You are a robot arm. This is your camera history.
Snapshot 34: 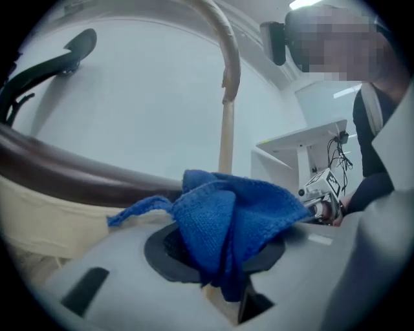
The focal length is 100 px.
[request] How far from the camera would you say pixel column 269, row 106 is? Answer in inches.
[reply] 42.9 in
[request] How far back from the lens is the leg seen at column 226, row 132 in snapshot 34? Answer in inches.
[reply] 7.8 in
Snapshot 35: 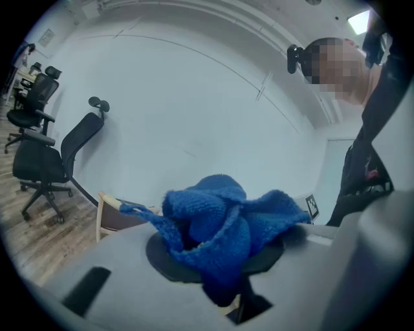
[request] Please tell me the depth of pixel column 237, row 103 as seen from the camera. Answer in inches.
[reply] 36.8 in
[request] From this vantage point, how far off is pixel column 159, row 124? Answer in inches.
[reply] 31.6 in
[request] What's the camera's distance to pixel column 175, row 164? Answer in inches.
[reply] 34.3 in
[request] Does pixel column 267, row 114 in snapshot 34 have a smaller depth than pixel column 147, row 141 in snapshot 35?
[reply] No
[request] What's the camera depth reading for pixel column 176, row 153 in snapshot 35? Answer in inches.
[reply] 34.1 in
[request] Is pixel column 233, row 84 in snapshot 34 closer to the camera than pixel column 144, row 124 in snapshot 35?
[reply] Yes
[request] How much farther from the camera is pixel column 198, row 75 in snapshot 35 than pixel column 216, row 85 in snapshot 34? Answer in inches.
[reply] 5.9 in
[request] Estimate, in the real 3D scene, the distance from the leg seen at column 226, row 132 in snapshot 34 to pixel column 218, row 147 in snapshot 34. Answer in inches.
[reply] 15.2 in
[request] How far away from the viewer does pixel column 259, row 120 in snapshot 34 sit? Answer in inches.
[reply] 33.9 in
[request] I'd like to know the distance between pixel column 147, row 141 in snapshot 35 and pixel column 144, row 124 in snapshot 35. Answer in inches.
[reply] 6.5 in
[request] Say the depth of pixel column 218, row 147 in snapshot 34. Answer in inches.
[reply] 22.9 in
